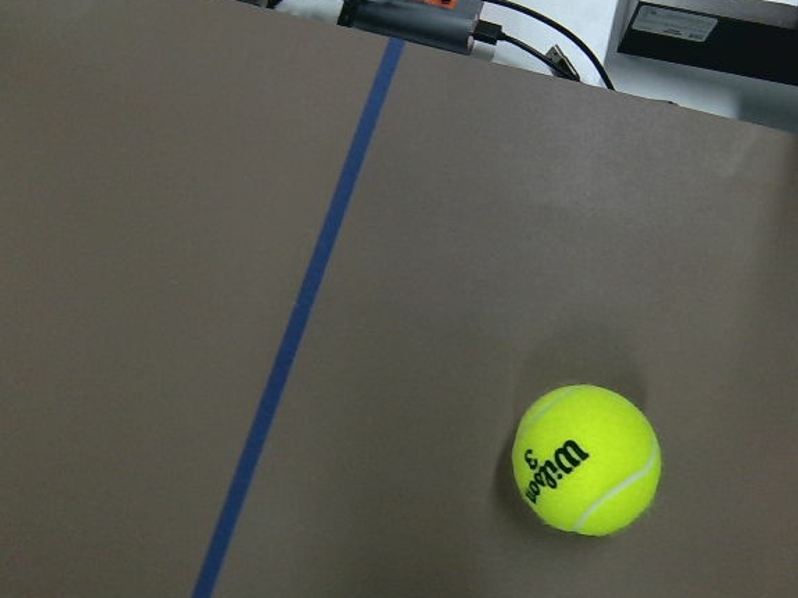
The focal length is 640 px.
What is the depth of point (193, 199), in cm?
37.2
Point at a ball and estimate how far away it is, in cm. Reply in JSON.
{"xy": [587, 450], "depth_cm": 27.6}
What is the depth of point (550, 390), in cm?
34.4
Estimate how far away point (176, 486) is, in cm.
34.8
